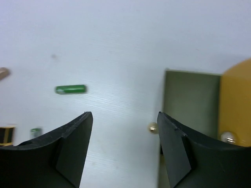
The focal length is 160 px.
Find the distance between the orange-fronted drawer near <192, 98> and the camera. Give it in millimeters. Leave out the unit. 316
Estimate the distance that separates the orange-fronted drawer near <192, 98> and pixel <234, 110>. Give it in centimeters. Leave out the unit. 10
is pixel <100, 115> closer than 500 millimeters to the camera Yes
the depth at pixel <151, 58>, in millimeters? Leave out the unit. 370
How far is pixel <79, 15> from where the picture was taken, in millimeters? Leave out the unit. 395
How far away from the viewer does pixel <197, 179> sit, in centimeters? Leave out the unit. 7
